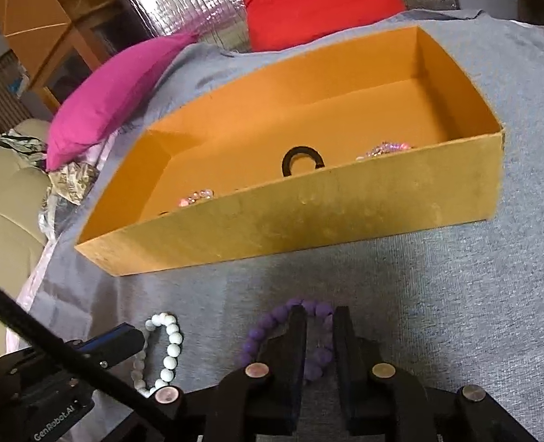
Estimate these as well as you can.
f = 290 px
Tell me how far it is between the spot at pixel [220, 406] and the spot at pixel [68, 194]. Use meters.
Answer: 0.79
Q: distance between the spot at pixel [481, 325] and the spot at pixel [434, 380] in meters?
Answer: 0.04
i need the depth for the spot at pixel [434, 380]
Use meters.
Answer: 0.10
